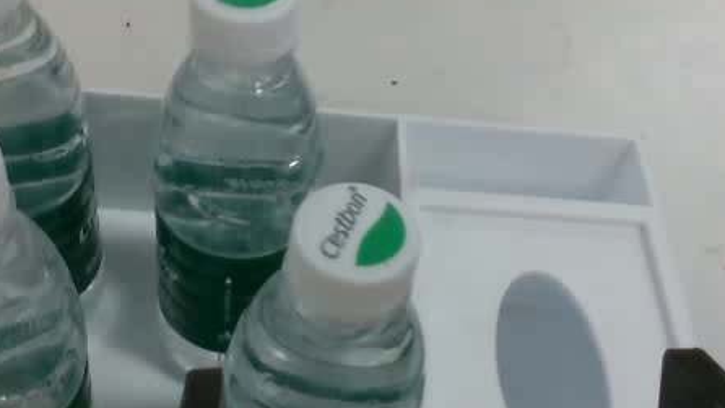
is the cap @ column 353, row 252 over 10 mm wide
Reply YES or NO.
YES

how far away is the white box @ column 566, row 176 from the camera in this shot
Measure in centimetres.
Depth: 44.1 cm.

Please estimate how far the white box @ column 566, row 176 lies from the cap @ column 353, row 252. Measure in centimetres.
About 24.1 cm, straight-line.

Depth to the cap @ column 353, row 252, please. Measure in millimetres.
230 mm, roughly.

